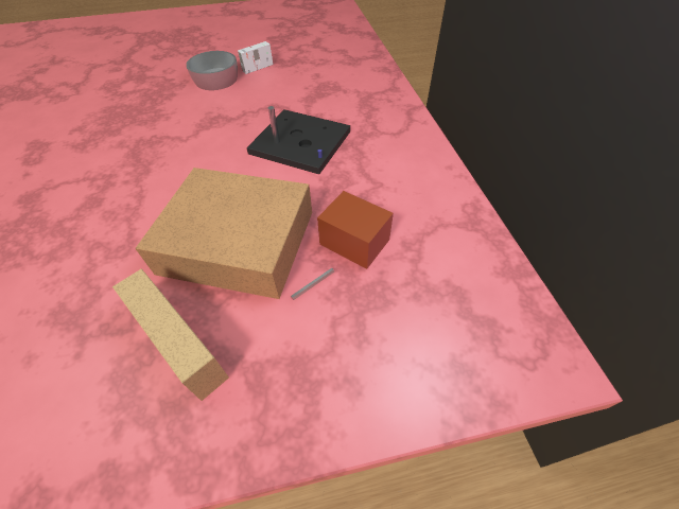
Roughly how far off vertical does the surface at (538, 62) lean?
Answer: ~0 degrees
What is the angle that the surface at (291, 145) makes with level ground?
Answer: ~0 degrees
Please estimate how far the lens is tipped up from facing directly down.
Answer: ~38 degrees
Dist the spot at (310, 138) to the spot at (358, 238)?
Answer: ~10.0 inches
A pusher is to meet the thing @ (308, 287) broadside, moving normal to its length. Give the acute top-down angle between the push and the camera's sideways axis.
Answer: ~51 degrees
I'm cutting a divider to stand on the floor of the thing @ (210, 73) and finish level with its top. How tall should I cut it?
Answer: ~1.2 inches
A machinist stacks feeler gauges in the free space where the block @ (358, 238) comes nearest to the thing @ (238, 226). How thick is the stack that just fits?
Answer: ~1.0 inches
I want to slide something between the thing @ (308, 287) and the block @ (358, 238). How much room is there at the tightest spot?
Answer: ~0.9 inches
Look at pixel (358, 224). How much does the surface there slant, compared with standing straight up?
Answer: ~90 degrees
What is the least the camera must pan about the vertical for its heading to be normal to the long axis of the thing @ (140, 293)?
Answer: ~45 degrees
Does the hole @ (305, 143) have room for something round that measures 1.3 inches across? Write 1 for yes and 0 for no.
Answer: 0
